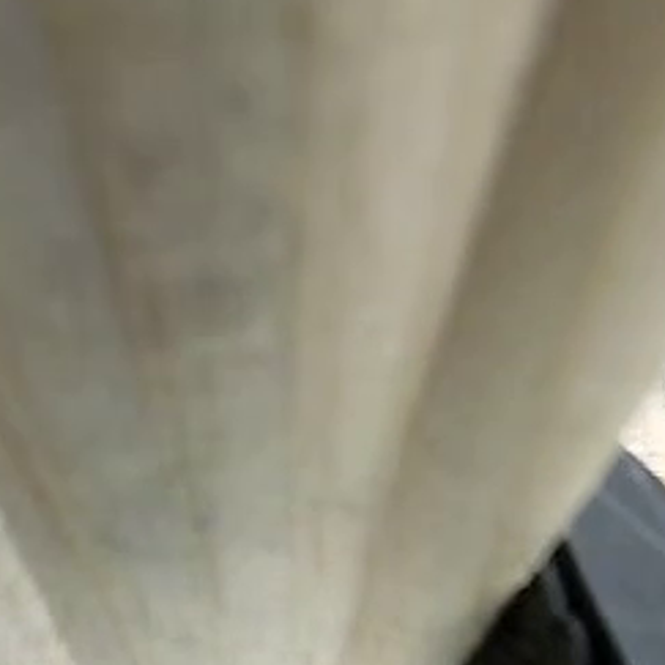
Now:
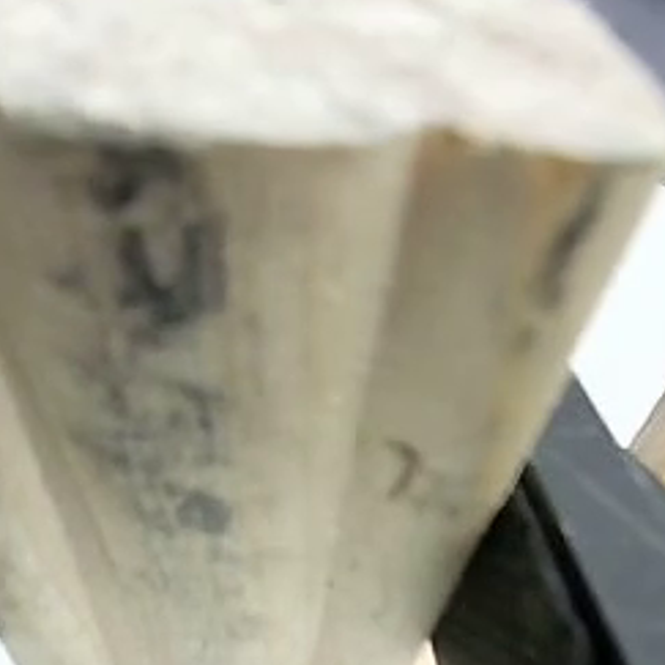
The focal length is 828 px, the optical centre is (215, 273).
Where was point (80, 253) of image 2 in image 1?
moved
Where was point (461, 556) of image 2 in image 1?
on the gripper
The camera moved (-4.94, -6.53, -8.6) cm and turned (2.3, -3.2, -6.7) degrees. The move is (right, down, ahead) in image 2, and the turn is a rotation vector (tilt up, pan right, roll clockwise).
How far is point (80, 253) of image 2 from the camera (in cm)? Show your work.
Same point in image 1: it moved, so can't triangulate
Estimated depth: about 4.2 cm
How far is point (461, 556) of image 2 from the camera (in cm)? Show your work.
Same point in image 1: it moves with the camera, so can't triangulate
Estimated depth: about 6.5 cm
